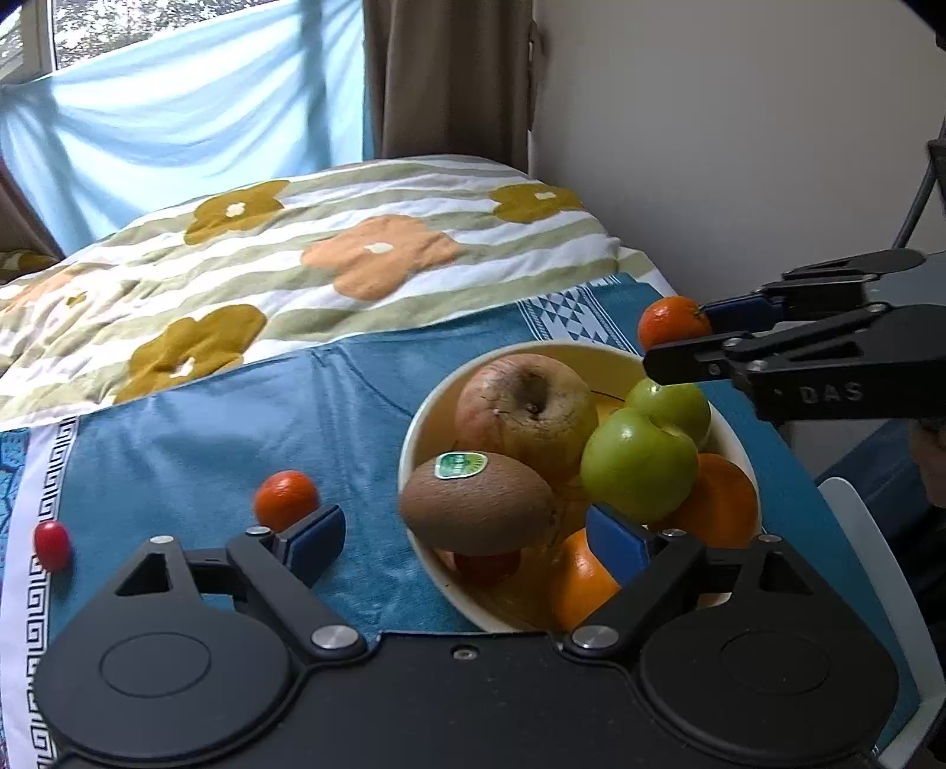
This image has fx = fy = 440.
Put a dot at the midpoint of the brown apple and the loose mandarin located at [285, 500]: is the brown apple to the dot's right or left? Right.
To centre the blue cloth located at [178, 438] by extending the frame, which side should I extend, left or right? Left.
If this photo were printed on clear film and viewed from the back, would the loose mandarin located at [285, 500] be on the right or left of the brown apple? Right.
